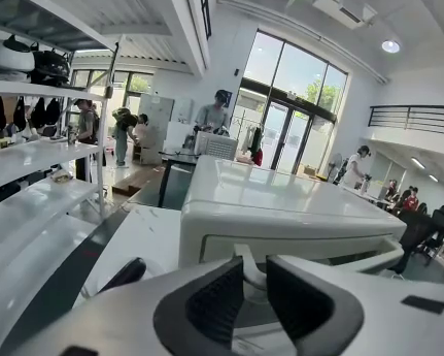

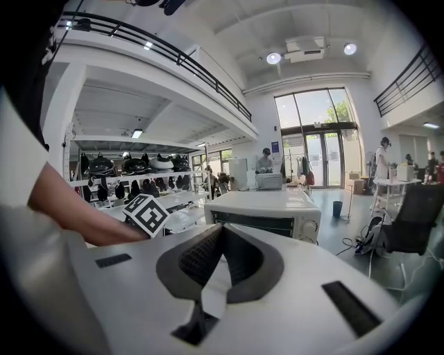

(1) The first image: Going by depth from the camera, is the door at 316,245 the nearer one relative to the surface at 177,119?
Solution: Yes.
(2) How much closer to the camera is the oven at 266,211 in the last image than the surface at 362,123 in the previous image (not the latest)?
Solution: 11.9 feet.
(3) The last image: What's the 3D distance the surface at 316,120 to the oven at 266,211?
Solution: 17.5 feet.
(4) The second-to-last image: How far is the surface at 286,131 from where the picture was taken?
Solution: 15.2 feet.
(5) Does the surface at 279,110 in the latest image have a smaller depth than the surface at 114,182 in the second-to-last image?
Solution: No.
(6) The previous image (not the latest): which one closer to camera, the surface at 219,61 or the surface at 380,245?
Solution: The surface at 380,245.
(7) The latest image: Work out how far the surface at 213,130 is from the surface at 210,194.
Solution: 8.2 feet.
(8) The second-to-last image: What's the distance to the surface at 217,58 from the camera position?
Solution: 12.5 feet.
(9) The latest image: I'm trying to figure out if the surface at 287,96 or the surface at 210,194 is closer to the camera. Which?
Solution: The surface at 210,194.
